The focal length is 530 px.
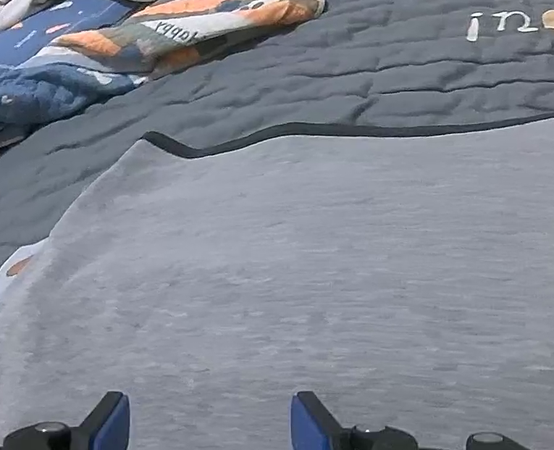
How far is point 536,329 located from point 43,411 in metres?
0.225

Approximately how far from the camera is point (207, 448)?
20.6 centimetres

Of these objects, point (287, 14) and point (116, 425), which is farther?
point (287, 14)

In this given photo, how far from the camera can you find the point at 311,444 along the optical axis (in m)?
0.107

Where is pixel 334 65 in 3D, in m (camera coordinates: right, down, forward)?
(0.057, -0.153, 0.500)

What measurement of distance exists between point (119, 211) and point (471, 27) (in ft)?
1.274

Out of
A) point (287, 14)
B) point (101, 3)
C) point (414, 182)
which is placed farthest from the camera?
point (101, 3)

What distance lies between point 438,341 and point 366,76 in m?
0.321

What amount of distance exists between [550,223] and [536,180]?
3.9 centimetres

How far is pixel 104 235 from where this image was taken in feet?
1.078

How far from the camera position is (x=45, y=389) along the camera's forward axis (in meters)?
0.241

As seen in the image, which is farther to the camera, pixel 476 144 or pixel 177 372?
pixel 476 144

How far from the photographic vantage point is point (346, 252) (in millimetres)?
260

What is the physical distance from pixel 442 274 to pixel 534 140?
12.8 cm

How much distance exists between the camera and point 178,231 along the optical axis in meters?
0.319

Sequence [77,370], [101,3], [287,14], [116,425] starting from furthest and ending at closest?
[101,3]
[287,14]
[77,370]
[116,425]

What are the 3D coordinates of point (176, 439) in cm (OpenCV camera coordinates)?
(-4.2, 9.1, 21.3)

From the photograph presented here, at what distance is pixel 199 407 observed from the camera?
0.218 meters

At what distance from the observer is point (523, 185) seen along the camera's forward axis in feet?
0.869

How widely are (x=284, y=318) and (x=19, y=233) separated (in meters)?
0.297

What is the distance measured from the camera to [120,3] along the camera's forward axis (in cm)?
108.3

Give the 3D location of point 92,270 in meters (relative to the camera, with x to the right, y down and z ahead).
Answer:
(-0.105, 0.025, 0.295)

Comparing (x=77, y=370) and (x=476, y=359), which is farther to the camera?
(x=77, y=370)
